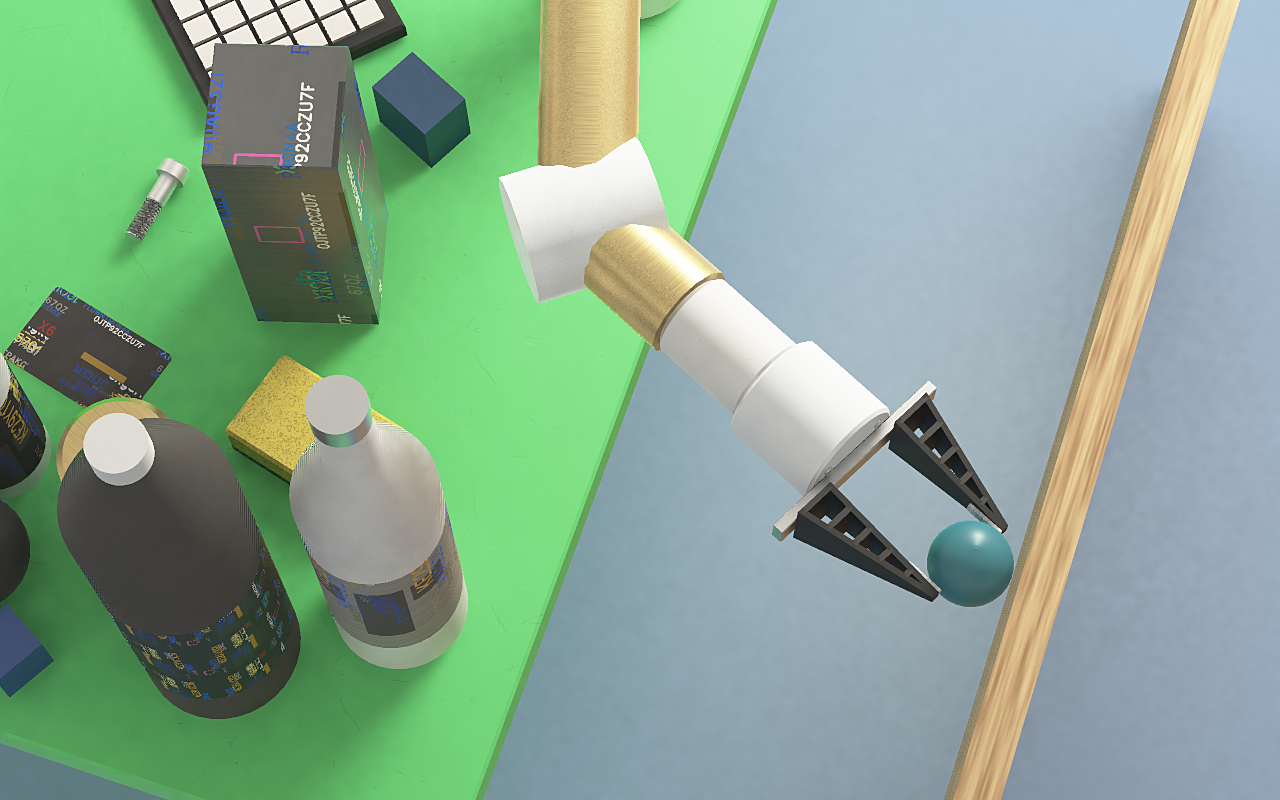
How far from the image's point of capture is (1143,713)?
7.239ft

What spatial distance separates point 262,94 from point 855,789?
3.031 feet

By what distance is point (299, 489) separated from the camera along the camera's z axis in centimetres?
139.6

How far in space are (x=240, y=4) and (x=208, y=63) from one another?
0.150 feet

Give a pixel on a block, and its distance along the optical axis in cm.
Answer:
(421, 109), 165.4 cm

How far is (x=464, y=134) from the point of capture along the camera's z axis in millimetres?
1691

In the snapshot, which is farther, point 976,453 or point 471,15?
point 976,453

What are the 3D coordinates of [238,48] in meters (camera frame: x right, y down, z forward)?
(-0.214, -0.187, 1.491)

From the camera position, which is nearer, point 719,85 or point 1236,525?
point 719,85

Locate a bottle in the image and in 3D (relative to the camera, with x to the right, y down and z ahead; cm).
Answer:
(377, 531), at (-13.0, 6.5, 138.5)

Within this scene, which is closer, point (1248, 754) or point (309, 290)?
point (309, 290)

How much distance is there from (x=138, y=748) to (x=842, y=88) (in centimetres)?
108.1

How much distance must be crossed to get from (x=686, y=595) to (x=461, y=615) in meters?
0.702

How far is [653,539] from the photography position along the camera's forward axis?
2.270 meters

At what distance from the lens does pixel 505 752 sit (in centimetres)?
220.5

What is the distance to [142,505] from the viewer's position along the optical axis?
1314mm

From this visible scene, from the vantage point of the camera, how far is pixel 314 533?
1.396 metres

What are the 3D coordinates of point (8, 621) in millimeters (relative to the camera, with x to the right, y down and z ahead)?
(-350, 123, 1553)

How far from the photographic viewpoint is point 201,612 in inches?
55.06
